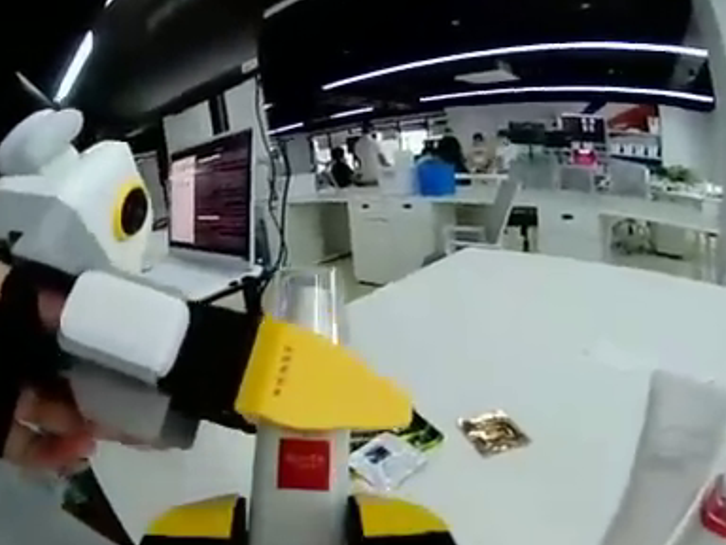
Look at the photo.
From the point at 447,383, how far is the dark green-and-white sachet @ 394,453? Answer: Roughly 6.3 inches in a straight line.
Which is farther from the spot the photo was taken from, the small gold foil packet @ 494,430 or the point at 103,27? Answer: The point at 103,27 is deeper.
how much further is the point at 568,123 than the point at 78,402 from the cam Answer: It's 169.0 inches deeper.
Along the viewing direction, how far away is the dark green-and-white sachet @ 394,453? Answer: That's 14.8 inches.
How far off is the point at 118,523 from the small gold foil packet @ 494,430? Answer: They're about 16.2 inches apart.
